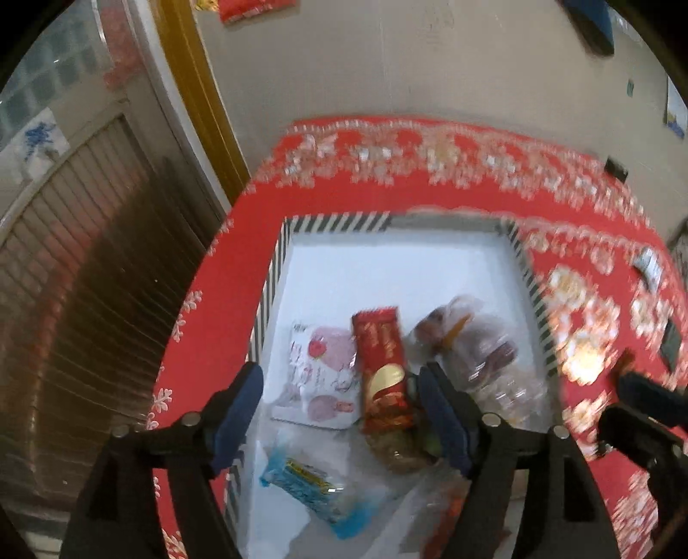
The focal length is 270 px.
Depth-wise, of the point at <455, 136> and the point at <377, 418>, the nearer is the point at <377, 418>.
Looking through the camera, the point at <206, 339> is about 22.1 centimetres away.
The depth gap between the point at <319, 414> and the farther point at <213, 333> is 5.5 centimetres.
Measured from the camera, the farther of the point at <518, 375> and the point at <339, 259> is the point at <339, 259>.
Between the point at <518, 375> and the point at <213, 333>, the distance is 25.0 centimetres.
